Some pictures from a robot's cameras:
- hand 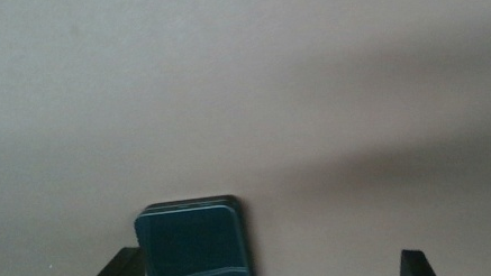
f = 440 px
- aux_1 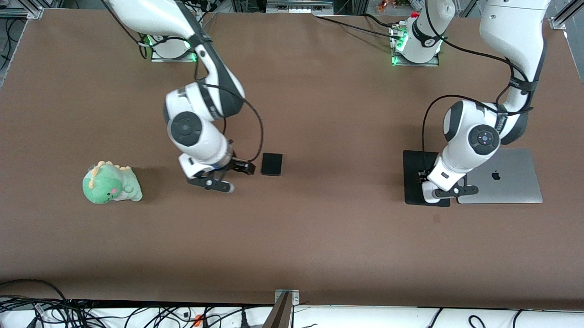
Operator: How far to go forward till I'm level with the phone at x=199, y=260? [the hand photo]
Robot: 12.3 cm
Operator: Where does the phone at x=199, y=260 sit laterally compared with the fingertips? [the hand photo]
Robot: left: 5.9 cm
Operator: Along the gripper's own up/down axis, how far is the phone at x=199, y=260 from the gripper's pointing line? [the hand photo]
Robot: down: 6.2 cm
